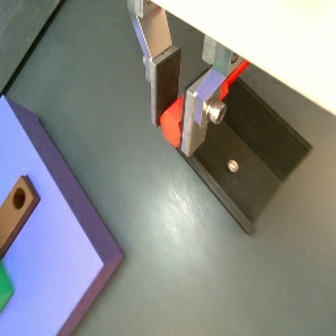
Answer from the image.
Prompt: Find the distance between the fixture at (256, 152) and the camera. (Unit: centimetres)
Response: About 23.0cm from the camera.

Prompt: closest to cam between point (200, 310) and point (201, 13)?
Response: Going with point (201, 13).

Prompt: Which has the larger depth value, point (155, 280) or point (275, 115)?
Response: point (155, 280)

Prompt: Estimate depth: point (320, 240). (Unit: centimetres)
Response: Looks like 21.1cm.

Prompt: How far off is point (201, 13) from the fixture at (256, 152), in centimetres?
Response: I'd say 18.2cm.

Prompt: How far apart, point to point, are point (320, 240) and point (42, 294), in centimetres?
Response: About 30.1cm apart.

